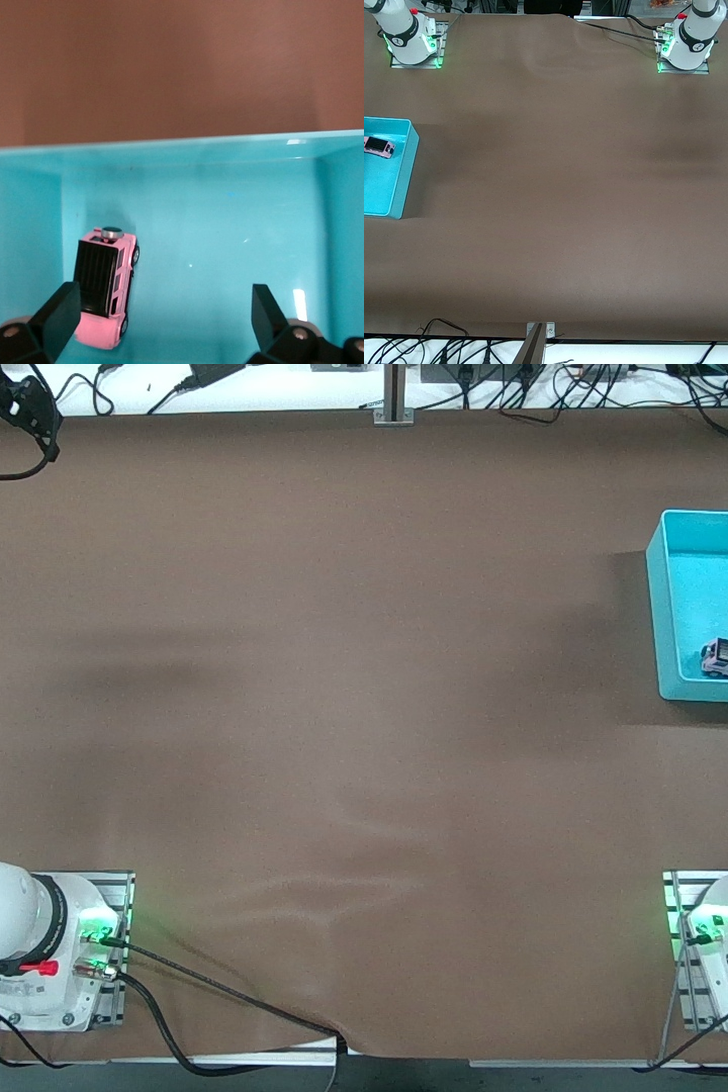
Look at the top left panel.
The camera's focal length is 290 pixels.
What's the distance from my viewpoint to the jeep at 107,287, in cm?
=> approx. 27.2 centimetres
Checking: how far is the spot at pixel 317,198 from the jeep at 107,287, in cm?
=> approx. 22.1 centimetres
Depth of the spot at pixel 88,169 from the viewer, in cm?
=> approx. 33.1 centimetres
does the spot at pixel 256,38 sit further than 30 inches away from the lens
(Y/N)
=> N
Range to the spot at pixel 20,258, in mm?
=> approx. 271 millimetres
